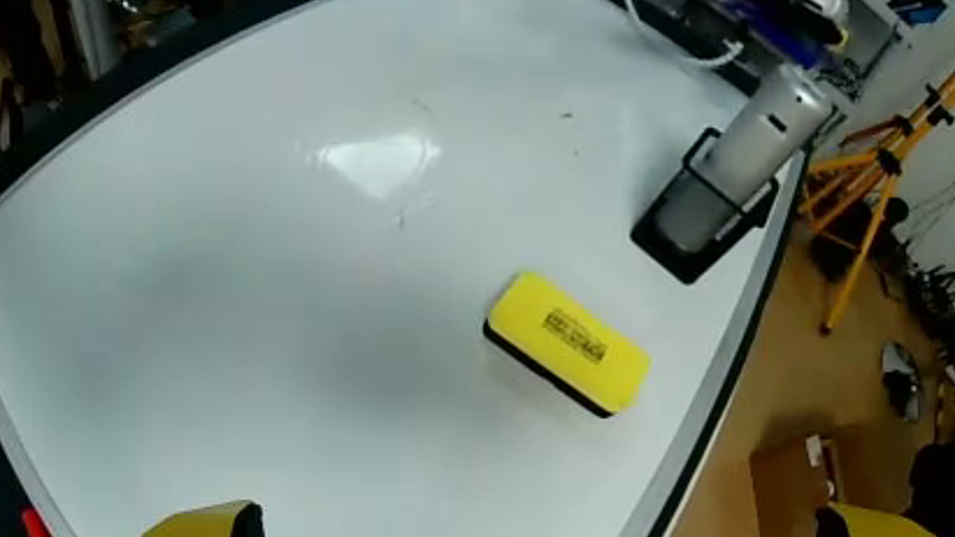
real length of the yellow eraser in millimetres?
109
